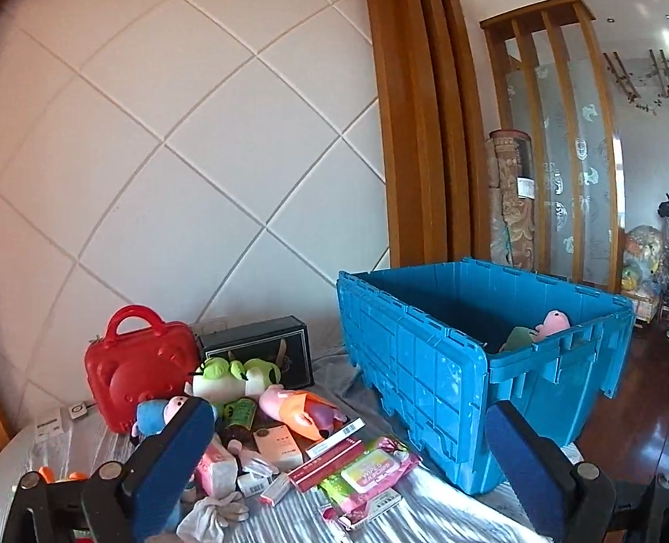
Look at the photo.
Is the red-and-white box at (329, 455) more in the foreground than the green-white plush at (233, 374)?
Yes
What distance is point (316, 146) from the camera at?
1.054 meters
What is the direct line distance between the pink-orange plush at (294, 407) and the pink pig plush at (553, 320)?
0.535 meters
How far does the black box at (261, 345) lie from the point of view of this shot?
0.778 meters
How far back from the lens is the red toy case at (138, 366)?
0.620 meters
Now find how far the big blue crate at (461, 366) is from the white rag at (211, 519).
0.448 meters
